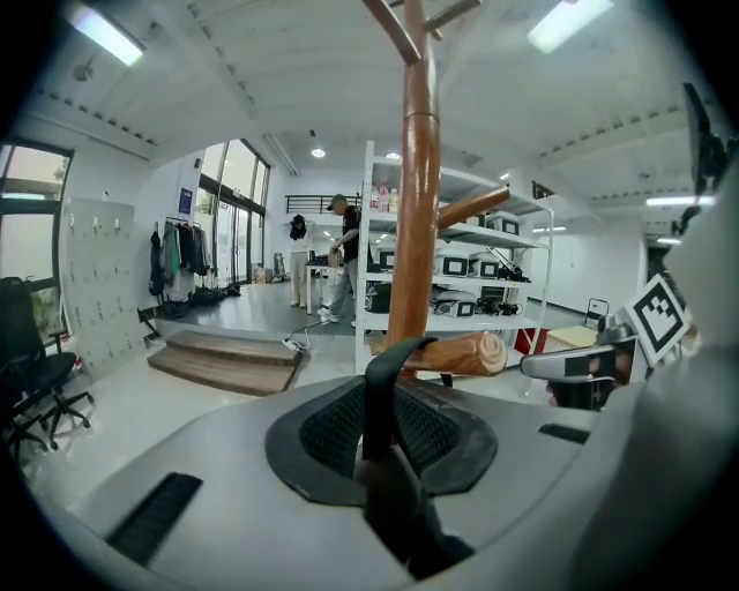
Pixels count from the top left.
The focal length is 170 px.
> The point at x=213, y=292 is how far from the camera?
about 8.9 feet
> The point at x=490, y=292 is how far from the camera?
about 11.9 feet
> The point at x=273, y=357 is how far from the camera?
about 4.8 feet
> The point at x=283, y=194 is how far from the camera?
about 20.2 feet
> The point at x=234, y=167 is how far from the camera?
about 11.4 feet
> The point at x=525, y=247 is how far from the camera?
about 5.0 feet
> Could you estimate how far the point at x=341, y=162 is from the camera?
about 19.2 feet
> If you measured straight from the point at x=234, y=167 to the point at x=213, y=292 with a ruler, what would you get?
about 12.0 feet
